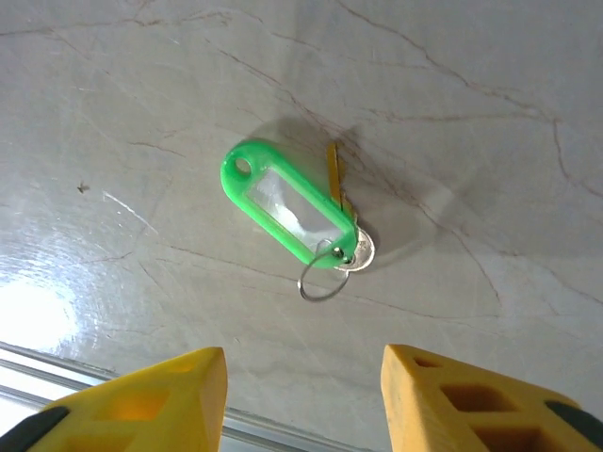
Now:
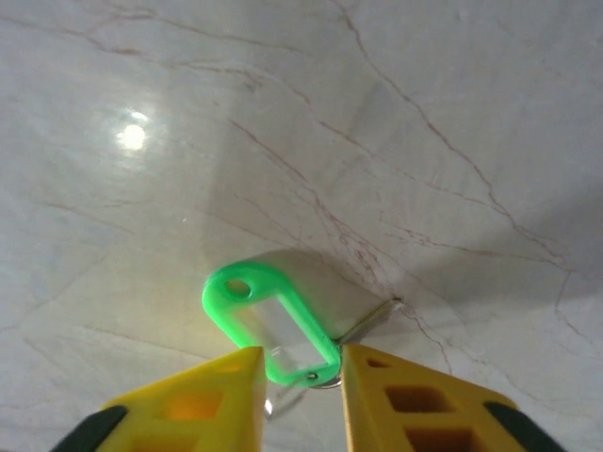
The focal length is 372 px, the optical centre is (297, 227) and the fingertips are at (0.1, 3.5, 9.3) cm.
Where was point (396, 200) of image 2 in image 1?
[351, 83]
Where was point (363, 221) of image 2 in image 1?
[333, 109]
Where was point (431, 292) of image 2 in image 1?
[420, 172]
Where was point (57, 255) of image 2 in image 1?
[145, 184]
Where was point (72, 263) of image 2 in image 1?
[154, 189]
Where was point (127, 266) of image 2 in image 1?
[186, 185]
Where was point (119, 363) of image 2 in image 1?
[199, 283]
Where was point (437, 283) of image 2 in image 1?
[422, 162]
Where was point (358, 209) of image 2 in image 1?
[325, 99]
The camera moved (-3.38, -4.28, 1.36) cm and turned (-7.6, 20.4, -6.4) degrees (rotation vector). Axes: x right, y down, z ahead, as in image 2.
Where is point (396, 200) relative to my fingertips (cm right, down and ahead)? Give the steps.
In image 1: (351, 83)
Lens distortion: small
With the camera's turn undone = (351, 83) rotated by (7.6, -20.4, 6.4) degrees = (236, 22)
Parallax in y = 22 - 200 = -178 px
Pixels from centre = 22 - 227 = -205 px
Depth = (focal length · move down - pixels from centre · move ahead) / parallax = (372 · (-4.28) - (-205) · 1.36) / (-178) = (-1592.16 - (-278.8)) / (-178) = -1313.36 / (-178) = 7.4 cm
Right of the camera = (x - centre x) · depth / focal length = (396 - 297) · 7.4 / 372 = 2.0 cm
Down from the camera = (y - centre y) · depth / focal length = (200 - 227) · 7.4 / 372 = -0.5 cm
Offset = (right, down, depth) - fingertips = (2.0, -0.5, 7.4) - (0.1, 3.5, 9.3) = (1.9, -4.0, -1.9) cm
Would closing now pinch that exact spot? no
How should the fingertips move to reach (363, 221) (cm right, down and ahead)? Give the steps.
In image 1: (333, 109)
Lens distortion: small
With the camera's turn undone = (333, 109) rotated by (7.6, -20.4, 6.4) degrees = (214, 45)
Parallax in y = 45 - 221 = -176 px
Pixels from centre = 45 - 227 = -182 px
Depth = (focal length · move down - pixels from centre · move ahead) / parallax = (372 · (-4.28) - (-182) · 1.36) / (-176) = (-1592.16 - (-247.52)) / (-176) = -1344.64 / (-176) = 7.6 cm
Right of the camera = (x - centre x) · depth / focal length = (363 - 297) · 7.6 / 372 = 1.3 cm
Down from the camera = (y - centre y) · depth / focal length = (221 - 227) · 7.6 / 372 = -0.1 cm
Offset = (right, down, depth) - fingertips = (1.3, -0.1, 7.6) - (0.1, 3.5, 9.3) = (1.2, -3.6, -1.7) cm
Would closing now pinch that exact spot? no
